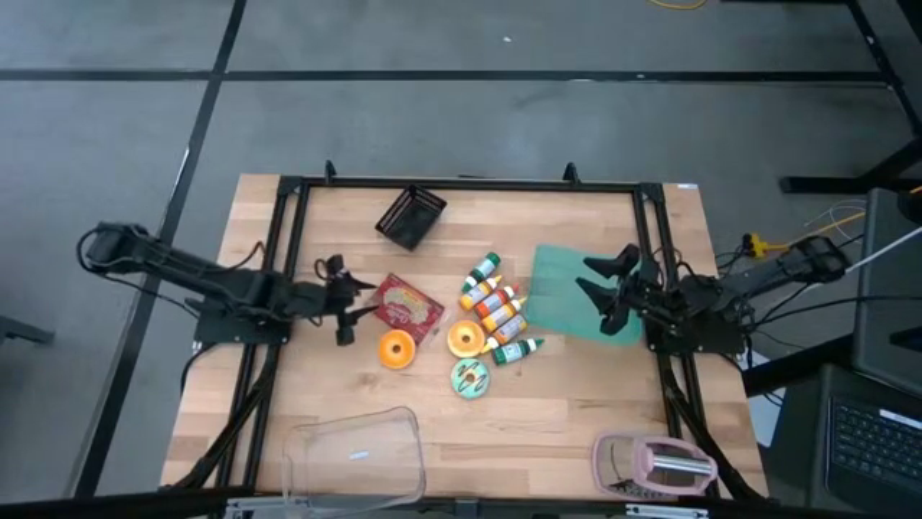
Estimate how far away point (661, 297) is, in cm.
83.0
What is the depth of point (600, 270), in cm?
88.7
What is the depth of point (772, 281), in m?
0.82
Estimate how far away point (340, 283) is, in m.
0.86
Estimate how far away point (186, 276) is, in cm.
78.9
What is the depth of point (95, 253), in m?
0.77
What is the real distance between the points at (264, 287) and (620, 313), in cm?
63.3
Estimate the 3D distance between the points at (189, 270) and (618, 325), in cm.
74.5
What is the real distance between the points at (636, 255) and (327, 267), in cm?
61.4
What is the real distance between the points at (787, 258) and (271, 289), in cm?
93.9
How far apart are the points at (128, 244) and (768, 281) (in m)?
1.14
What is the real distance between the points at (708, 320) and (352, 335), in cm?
66.4
